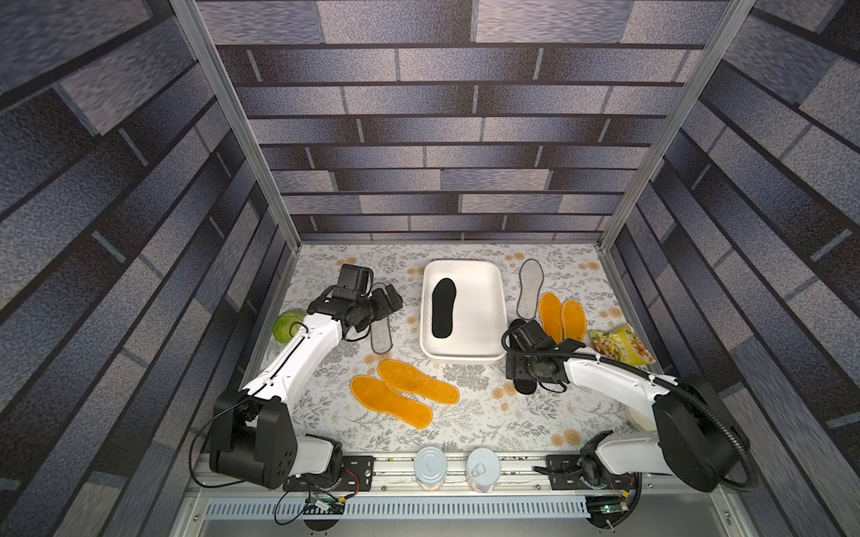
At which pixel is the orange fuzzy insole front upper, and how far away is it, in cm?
(399, 376), 90.1 cm
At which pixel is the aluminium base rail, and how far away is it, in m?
(564, 491), 0.736 m
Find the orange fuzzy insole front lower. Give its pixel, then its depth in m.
(371, 393), 0.872 m
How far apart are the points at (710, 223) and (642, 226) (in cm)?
28.0
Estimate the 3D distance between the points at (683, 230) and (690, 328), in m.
0.26
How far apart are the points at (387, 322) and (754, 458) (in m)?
0.92
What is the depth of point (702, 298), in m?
0.82
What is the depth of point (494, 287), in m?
1.07
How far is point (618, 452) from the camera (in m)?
0.59
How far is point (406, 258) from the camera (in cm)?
119.3
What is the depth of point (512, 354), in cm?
84.1
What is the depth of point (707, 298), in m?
0.80
